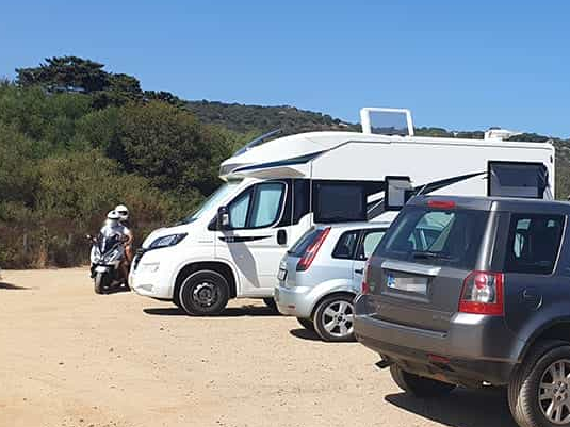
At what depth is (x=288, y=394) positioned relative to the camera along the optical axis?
10.8 meters

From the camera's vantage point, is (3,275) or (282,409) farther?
(3,275)

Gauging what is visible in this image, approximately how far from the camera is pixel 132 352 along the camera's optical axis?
1313 centimetres

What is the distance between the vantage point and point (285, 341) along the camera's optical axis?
14.4m

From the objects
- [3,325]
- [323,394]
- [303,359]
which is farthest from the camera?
[3,325]

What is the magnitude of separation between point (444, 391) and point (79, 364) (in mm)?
3927

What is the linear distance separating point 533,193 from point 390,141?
7.80 ft

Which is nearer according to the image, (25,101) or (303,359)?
(303,359)

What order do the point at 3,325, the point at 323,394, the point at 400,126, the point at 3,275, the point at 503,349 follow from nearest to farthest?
the point at 503,349 → the point at 323,394 → the point at 3,325 → the point at 400,126 → the point at 3,275

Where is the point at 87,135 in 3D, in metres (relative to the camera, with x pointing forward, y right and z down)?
(48.25, -8.27, -3.28)

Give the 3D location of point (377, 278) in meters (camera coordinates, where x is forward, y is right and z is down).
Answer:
(9.82, 0.81, 0.56)

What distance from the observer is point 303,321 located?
14777 millimetres

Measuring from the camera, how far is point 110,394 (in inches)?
415

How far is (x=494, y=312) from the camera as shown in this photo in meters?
8.73

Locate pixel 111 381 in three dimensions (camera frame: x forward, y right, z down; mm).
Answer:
(11192, -1683, 1637)

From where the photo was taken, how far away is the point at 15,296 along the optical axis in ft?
64.3

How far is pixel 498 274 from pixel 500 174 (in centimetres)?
863

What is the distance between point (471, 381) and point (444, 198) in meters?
1.60

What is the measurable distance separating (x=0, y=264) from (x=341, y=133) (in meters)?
9.09

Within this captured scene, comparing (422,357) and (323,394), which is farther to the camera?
(323,394)

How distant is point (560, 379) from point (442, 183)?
27.4ft

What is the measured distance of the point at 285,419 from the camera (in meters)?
9.67

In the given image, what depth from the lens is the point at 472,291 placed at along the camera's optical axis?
8.84 m
